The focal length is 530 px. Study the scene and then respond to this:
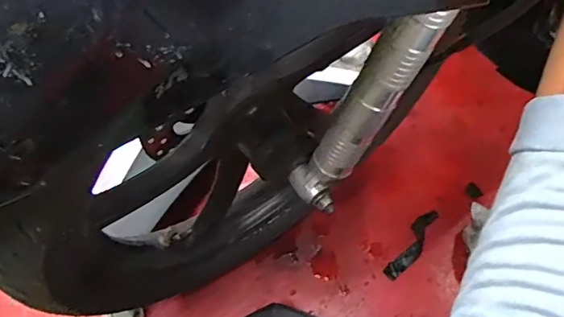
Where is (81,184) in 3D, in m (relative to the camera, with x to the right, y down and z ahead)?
(-0.146, 0.019, 0.384)

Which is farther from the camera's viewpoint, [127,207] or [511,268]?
[127,207]

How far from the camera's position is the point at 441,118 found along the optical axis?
0.72 m

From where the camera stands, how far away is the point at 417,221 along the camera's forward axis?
679 mm

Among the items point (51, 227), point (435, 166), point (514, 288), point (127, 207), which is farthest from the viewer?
point (435, 166)

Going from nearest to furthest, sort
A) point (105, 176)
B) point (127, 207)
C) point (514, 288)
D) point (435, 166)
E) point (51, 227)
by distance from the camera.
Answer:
1. point (514, 288)
2. point (51, 227)
3. point (127, 207)
4. point (105, 176)
5. point (435, 166)

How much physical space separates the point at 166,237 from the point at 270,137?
161 millimetres

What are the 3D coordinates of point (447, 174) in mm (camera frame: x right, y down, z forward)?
(217, 21, 690)

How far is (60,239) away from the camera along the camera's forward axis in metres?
0.37

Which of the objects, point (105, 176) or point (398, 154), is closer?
point (105, 176)

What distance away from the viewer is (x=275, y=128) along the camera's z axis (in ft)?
1.52

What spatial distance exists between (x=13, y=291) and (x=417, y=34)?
321 millimetres

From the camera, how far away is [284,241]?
0.68 metres

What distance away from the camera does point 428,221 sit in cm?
67.4

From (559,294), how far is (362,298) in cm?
40.2

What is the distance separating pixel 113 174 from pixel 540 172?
1.645 feet

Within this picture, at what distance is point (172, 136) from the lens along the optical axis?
477 millimetres

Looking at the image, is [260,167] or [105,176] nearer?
[260,167]

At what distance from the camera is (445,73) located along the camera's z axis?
2.534 feet

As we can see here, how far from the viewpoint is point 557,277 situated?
263 millimetres

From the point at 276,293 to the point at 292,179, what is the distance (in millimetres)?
257

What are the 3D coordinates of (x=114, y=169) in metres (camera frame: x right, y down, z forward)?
(-0.206, 0.013, 0.648)

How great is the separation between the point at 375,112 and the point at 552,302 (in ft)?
0.54
